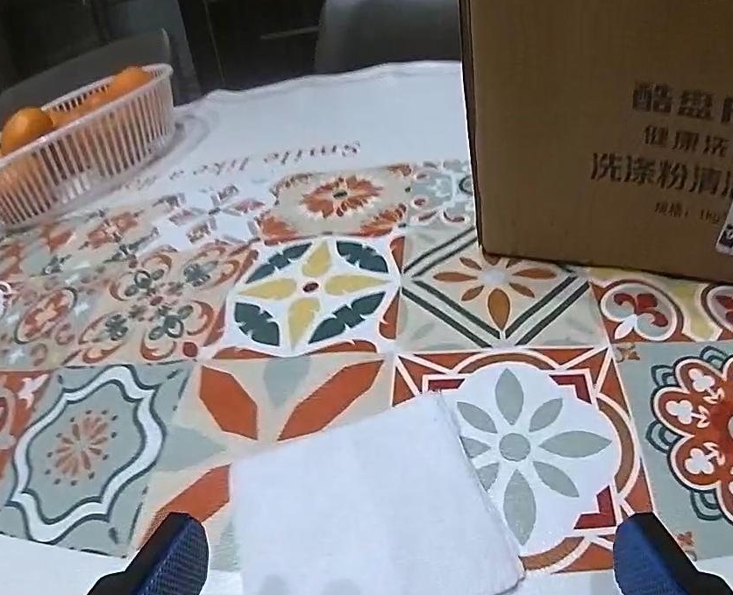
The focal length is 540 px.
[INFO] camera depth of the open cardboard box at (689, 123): 7.2 inches
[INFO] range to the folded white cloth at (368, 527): 6.2 inches
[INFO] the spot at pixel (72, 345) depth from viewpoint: 10.7 inches
